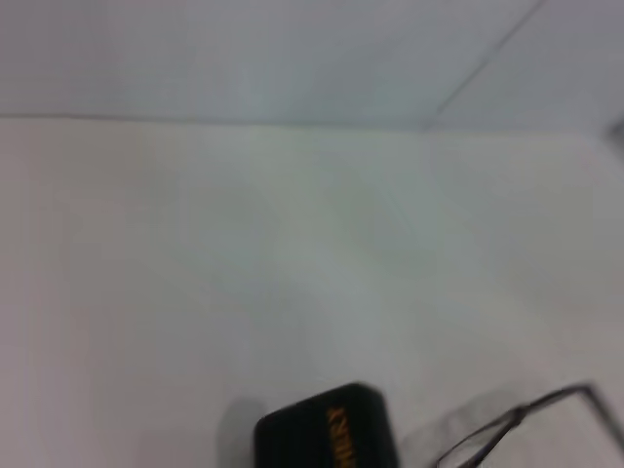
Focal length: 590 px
Where along the depth axis is the point at (x=351, y=95), counting from the camera?
(1) 4.5 centimeters (2) 9.8 centimeters (3) 21.1 centimeters (4) 45.5 centimeters
4
What's the camera depth reading for the point at (x=344, y=202)?
(1) 73.3 centimeters (2) 120.9 centimeters (3) 27.0 centimeters (4) 44.5 centimeters
4
Where along the depth axis is the point at (x=138, y=272), counting from the camera?
(1) 4.8 centimeters (2) 32.5 centimeters (3) 9.1 centimeters (4) 17.2 centimeters
2
Tell me whether the point at (x=580, y=339) is closer to the camera than the point at (x=189, y=23).
(1) No (2) Yes
1
Can you tell how far the point at (x=341, y=380) is from the camera?
(1) 35.0 centimeters (2) 23.5 centimeters
1
